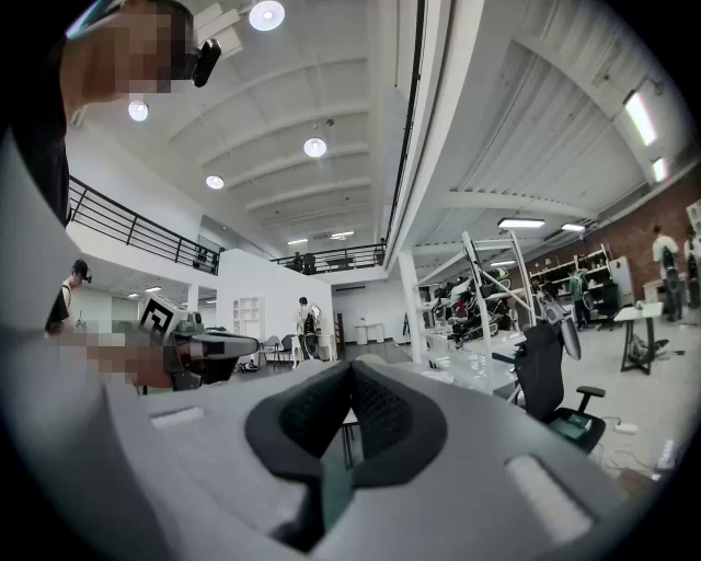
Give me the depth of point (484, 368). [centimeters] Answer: 148.9 cm
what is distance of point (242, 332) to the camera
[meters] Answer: 4.303 m
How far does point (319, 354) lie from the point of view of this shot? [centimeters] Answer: 386.5 cm
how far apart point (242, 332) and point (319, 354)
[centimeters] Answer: 250.7 cm
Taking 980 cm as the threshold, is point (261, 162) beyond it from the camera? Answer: No
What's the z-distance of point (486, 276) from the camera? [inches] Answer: 45.6 in
